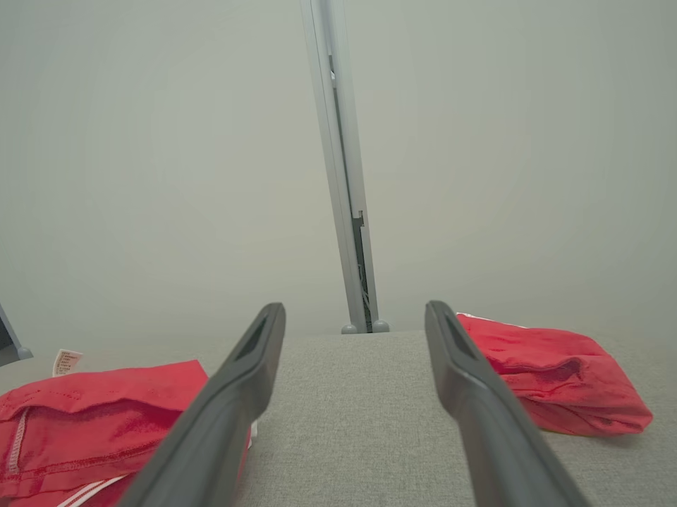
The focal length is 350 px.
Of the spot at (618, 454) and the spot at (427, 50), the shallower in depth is the spot at (618, 454).
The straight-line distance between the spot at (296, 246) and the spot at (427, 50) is 46.3 cm.
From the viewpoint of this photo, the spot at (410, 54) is 63.8 cm away.
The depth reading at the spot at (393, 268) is 77.1 cm.
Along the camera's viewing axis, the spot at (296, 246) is 77.3 cm out.
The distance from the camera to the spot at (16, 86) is 73.9 cm.
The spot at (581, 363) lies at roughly 26.9 cm from the camera.
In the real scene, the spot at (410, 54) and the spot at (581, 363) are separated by 59.1 cm, point to point.
